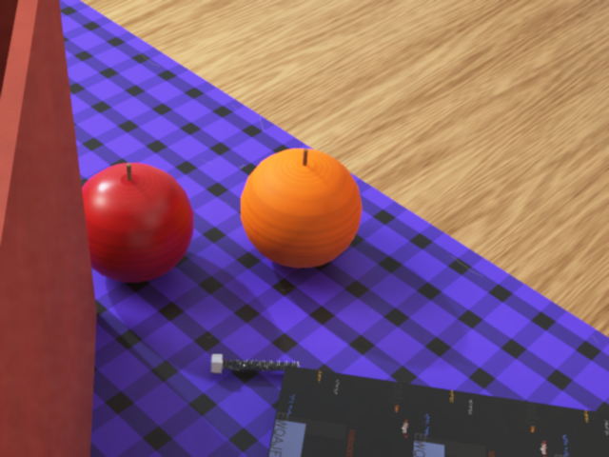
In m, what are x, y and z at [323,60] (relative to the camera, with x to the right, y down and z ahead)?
(0.041, -0.369, 2.128)

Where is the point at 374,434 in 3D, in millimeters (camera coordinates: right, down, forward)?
(33, 97, 454)

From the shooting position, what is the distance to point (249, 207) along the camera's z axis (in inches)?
20.62

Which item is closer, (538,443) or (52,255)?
(52,255)

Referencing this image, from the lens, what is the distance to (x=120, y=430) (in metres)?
0.465

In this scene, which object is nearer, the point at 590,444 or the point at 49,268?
the point at 49,268

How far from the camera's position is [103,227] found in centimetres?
49.6

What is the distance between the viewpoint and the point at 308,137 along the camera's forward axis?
1.920 metres

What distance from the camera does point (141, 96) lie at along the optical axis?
2.185 ft

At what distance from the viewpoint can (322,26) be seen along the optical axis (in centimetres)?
223.3

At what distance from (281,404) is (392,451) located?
5.8 cm

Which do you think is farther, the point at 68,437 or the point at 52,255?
the point at 68,437

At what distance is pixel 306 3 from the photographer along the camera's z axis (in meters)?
2.305

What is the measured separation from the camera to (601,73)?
2.160 meters

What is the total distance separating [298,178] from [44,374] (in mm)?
232

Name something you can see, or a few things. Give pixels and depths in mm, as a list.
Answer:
- bolt (245,365): 491 mm

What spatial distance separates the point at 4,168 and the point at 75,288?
15.9 centimetres

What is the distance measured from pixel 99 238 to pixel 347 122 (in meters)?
1.496
